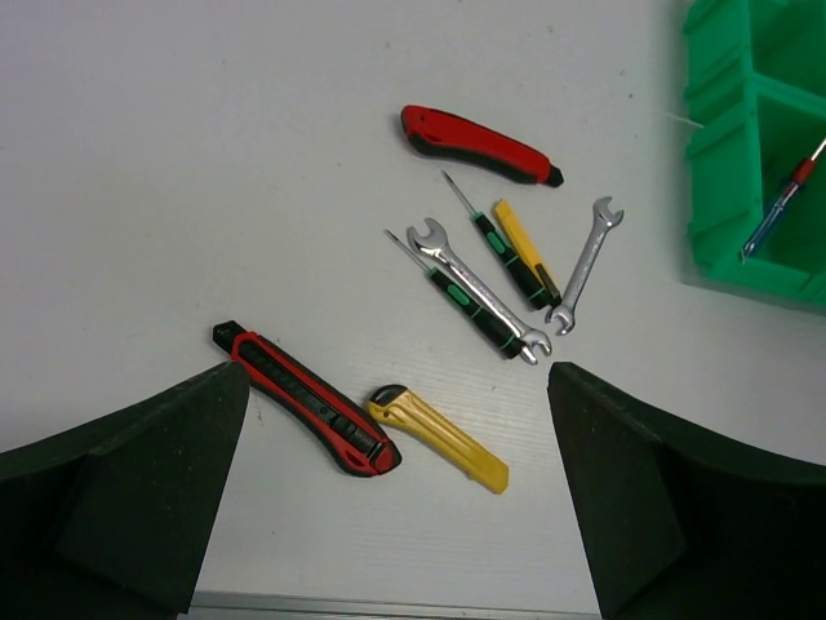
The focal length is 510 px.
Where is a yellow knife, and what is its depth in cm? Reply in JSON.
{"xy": [394, 406], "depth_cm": 36.3}
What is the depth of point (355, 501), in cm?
35.5
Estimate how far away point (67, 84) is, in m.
0.364
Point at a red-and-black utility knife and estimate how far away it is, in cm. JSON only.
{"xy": [356, 442], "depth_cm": 34.5}
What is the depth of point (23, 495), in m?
0.065
